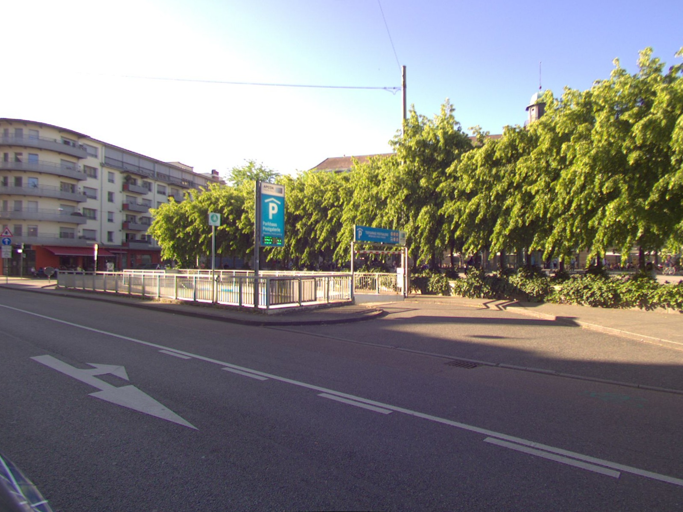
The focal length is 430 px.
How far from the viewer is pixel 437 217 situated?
58.3 ft

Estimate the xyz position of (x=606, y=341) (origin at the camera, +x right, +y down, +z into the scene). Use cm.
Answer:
(540, 170, 866)

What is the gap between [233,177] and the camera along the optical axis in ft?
162

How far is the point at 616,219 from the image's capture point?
487 inches

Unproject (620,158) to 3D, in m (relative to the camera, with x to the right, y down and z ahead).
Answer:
(8.22, -2.80, 12.52)

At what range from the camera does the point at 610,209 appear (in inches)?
459

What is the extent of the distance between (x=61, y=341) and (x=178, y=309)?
6145 mm

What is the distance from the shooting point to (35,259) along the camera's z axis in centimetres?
5166

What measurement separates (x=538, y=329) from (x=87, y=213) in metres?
63.0

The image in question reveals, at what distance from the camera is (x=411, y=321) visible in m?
11.7

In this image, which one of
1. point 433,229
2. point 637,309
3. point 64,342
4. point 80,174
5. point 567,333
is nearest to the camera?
point 64,342

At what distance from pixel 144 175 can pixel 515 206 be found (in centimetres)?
6626

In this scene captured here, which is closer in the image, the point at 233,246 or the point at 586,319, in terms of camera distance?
the point at 586,319

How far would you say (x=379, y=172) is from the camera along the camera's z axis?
2223 centimetres

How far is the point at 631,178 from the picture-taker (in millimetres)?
12168

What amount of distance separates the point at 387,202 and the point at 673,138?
12034 millimetres

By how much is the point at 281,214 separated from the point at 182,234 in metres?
22.1

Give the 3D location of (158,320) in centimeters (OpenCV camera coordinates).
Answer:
(-529, 182, 1234)

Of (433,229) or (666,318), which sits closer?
(666,318)

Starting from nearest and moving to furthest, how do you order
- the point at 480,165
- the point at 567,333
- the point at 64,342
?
the point at 64,342 < the point at 567,333 < the point at 480,165

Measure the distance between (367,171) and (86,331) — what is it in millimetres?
15792

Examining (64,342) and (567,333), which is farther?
(567,333)

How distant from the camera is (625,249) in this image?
12.6 m
